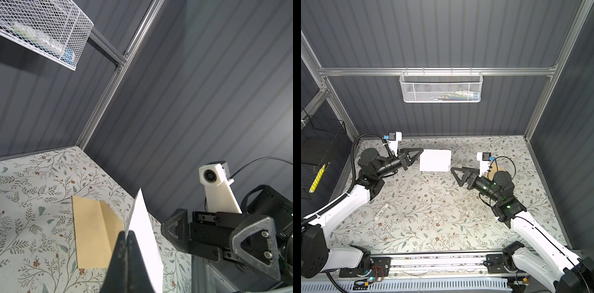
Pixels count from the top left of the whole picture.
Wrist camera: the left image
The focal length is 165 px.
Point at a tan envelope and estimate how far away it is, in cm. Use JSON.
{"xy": [94, 235], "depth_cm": 49.4}
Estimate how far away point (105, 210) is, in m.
0.605
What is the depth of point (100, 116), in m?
0.842
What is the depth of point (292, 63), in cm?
54.8
